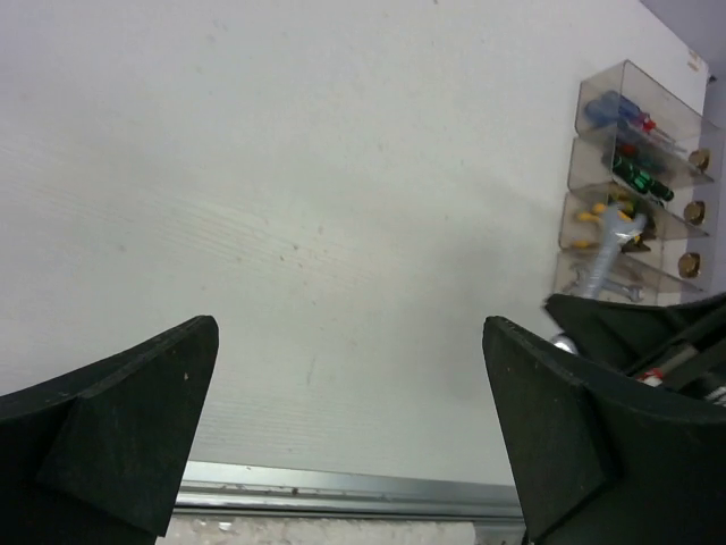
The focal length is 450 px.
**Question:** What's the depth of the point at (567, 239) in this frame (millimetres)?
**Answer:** 569mm

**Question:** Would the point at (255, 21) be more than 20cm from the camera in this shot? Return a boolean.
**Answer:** true

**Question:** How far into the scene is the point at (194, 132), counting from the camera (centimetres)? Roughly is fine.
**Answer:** 36cm

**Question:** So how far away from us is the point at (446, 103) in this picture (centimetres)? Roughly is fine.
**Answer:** 49cm

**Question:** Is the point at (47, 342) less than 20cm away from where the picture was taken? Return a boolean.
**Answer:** false

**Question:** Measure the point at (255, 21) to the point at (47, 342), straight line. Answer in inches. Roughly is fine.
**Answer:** 12in

